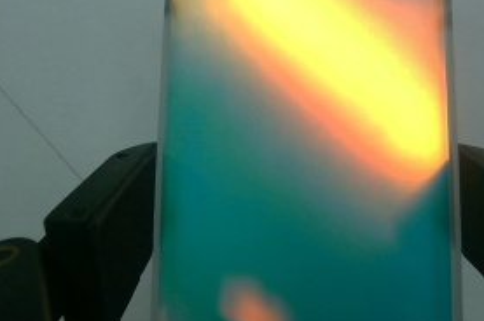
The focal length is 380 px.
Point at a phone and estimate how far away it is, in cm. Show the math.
Position in the image: (306, 257)
Opposite edges: (159, 148), (451, 148)
Size in the image = 451 − 159 = 292 px
Actual size ≈ 6.3 cm
Depth = focal length × actual size / size in the image = 380 × 6.3 / 292 = 8.2 cm
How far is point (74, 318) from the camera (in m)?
0.067
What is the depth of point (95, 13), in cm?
22.1
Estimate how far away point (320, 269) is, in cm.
7.8
